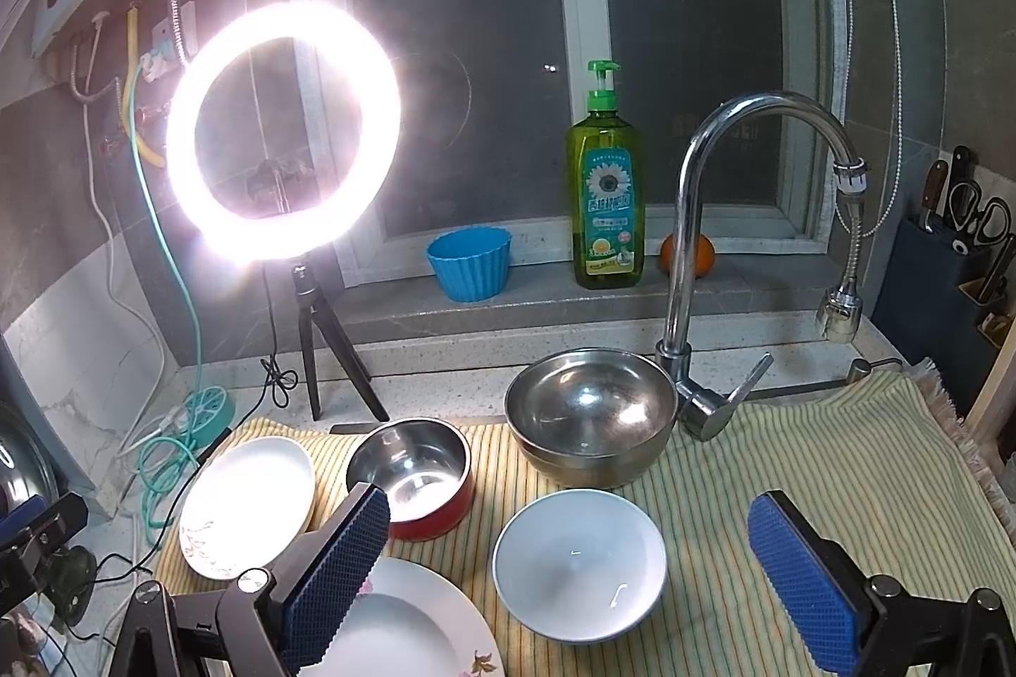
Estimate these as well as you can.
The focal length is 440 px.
the pale blue bowl at [467, 259] width, estimated: 10 cm
the white bowl at [581, 559] depth value: 29 cm
direct distance the tap at [706, 412]–the large steel bowl at [592, 415]: 11 cm
